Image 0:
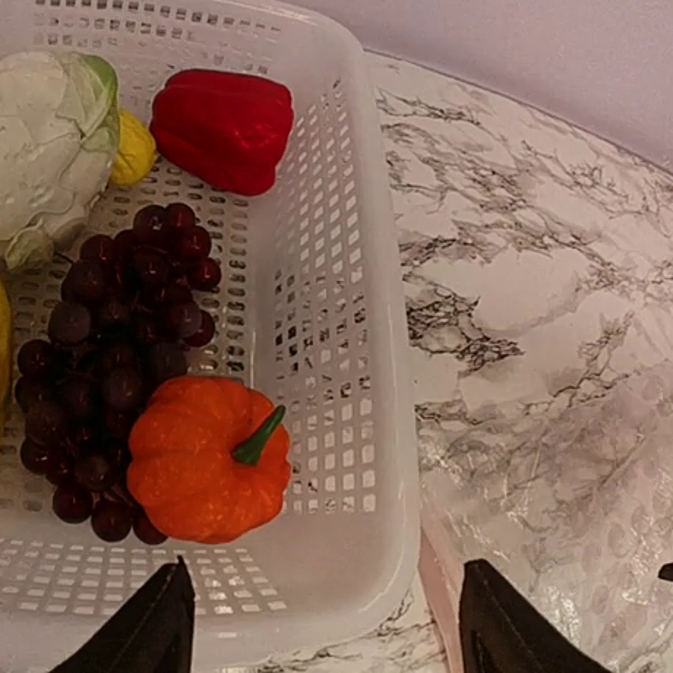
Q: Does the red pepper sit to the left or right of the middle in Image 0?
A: left
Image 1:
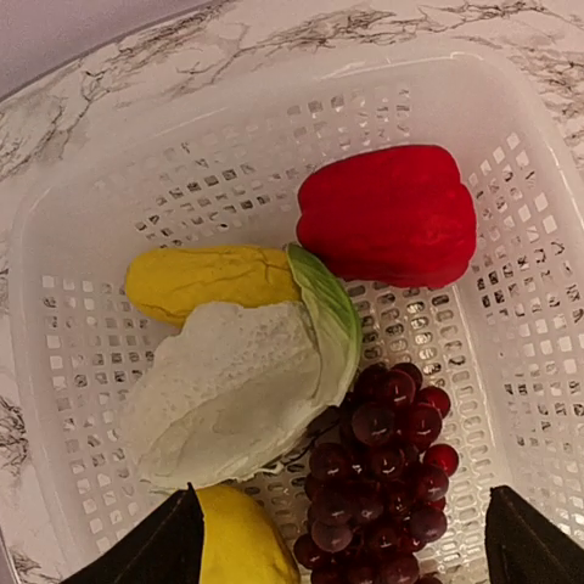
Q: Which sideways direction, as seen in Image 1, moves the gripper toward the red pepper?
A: right
